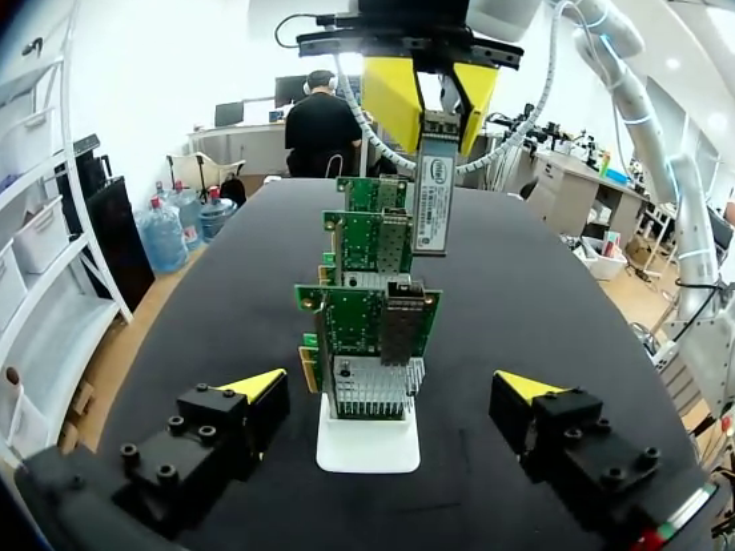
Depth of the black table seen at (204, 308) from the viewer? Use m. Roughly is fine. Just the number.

0.31

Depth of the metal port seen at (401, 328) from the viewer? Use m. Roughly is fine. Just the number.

0.12

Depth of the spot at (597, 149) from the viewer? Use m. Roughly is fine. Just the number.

1.99

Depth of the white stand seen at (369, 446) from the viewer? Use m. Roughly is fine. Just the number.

0.19

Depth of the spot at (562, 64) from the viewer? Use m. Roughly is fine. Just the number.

1.82

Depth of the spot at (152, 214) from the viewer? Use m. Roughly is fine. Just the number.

1.33

